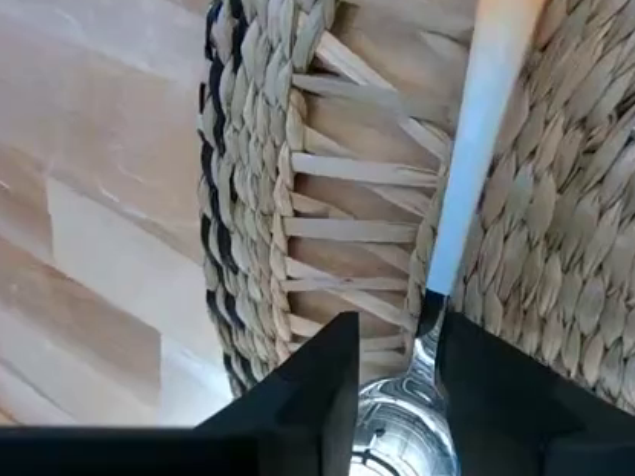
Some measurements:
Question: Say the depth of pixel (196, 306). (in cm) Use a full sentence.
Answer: Pixel (196, 306) sits 15.7 cm from the camera.

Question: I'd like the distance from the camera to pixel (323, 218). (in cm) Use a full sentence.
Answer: In this image, the depth of pixel (323, 218) is roughly 11.7 cm.

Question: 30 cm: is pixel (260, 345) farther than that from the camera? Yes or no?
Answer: no

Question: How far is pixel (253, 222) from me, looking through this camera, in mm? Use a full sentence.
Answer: Measured from the camera, pixel (253, 222) is 129 mm away.

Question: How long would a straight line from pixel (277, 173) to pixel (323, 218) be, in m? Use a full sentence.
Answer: A string stretched from pixel (277, 173) to pixel (323, 218) would measure 0.015 m.

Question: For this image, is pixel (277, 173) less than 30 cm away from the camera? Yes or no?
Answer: yes

